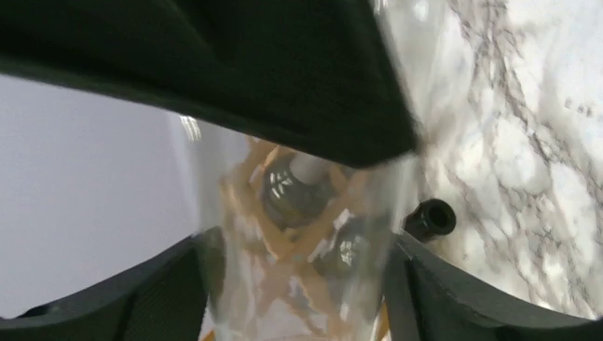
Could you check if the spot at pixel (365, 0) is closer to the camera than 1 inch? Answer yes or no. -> no
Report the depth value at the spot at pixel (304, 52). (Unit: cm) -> 6.2
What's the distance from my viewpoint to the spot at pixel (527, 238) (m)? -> 0.309
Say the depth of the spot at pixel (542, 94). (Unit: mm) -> 310
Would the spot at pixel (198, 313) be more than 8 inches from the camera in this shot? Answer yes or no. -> no
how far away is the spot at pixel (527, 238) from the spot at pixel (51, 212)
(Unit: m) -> 0.619
